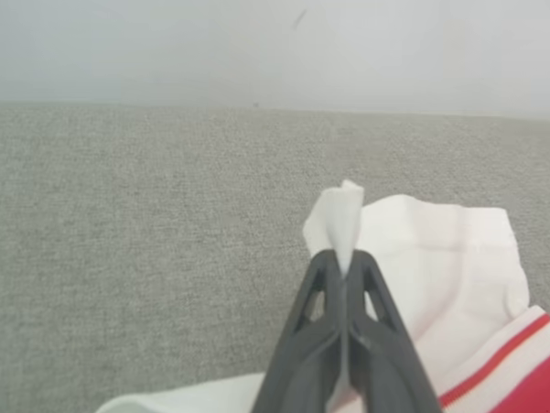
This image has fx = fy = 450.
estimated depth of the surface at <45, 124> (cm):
23
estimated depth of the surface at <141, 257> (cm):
17
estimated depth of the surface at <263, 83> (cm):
44
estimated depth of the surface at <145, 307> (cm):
15
